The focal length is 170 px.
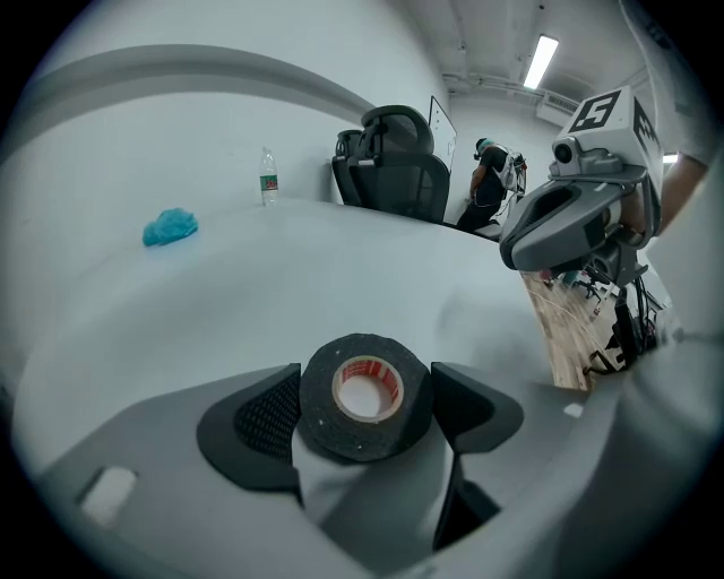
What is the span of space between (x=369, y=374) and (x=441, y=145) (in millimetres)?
2186

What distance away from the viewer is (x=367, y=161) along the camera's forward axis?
47.3 cm

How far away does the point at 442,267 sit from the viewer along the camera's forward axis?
9.70 inches

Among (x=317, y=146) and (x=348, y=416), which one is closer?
(x=348, y=416)

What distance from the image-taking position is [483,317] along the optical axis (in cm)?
16.0

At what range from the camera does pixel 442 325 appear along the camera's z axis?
14.9 cm

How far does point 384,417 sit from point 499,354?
119 millimetres

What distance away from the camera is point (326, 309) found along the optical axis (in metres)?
0.156

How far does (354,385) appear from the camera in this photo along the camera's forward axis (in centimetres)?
9.5

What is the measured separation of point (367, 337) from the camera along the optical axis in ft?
0.347

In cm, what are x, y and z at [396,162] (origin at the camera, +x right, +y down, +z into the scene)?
(9.4, -36.0, 42.5)

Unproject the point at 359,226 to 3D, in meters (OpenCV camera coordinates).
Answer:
(-0.011, -0.139, 0.383)

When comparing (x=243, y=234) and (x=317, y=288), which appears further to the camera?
(x=243, y=234)

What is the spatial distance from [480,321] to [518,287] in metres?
0.144

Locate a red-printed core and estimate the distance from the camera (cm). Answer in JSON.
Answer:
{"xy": [379, 369], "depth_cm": 9.8}

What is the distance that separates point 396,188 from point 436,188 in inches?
6.40

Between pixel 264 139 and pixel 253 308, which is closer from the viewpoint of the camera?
pixel 253 308

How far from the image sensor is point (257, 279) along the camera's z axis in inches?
7.24
